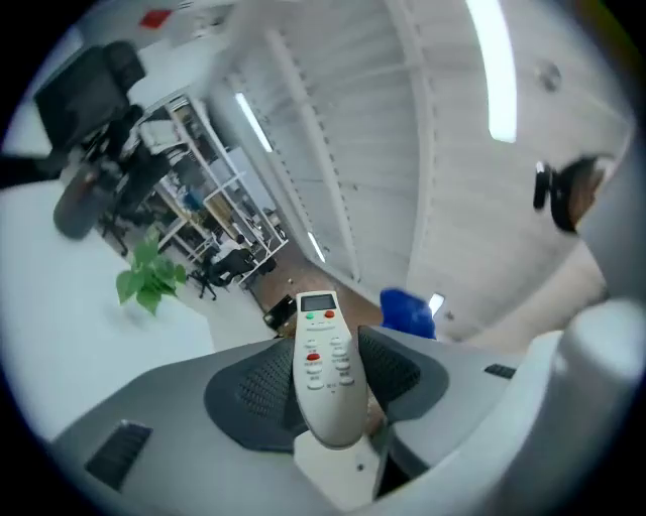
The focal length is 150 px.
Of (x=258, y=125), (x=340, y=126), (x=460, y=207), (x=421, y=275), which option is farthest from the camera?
(x=421, y=275)

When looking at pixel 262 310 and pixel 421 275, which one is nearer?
pixel 421 275

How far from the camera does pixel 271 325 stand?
395.8 cm

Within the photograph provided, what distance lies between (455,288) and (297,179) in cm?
384.9

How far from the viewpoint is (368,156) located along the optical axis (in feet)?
5.742

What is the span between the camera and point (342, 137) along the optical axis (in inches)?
69.38

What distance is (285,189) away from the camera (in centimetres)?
363.8

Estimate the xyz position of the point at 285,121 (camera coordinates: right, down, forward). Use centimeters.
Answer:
(-70.0, -233.4, 210.2)

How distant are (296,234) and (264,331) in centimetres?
288.9

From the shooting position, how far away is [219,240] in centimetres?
250.5

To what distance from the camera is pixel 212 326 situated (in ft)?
5.537

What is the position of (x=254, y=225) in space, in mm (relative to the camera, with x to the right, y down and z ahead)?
(-1631, -684, 3305)

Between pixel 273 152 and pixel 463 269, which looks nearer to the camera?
pixel 463 269

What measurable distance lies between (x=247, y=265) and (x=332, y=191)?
186.3 centimetres

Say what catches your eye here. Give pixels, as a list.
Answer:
- white remote control (325, 368)

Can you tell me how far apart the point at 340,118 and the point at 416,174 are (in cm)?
118.9

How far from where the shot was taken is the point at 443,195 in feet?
4.644

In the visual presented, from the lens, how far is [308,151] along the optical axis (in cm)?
236.7
